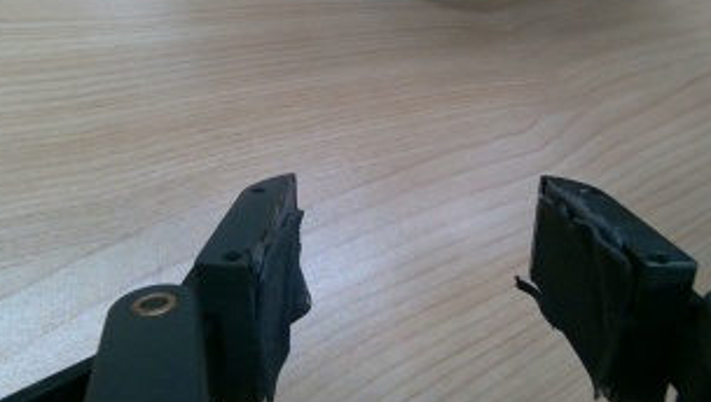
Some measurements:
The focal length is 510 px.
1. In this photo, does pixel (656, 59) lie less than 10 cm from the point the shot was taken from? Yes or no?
No.
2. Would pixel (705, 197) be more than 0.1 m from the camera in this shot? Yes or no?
Yes.
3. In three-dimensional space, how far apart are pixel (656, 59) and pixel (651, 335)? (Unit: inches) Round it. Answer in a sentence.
The distance from pixel (656, 59) to pixel (651, 335) is 10 in.
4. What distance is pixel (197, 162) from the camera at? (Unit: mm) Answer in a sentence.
Pixel (197, 162) sits 161 mm from the camera.
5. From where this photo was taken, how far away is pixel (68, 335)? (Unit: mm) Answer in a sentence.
The camera sees pixel (68, 335) at a depth of 129 mm.
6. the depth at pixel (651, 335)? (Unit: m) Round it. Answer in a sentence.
The distance from the camera to pixel (651, 335) is 0.07 m.
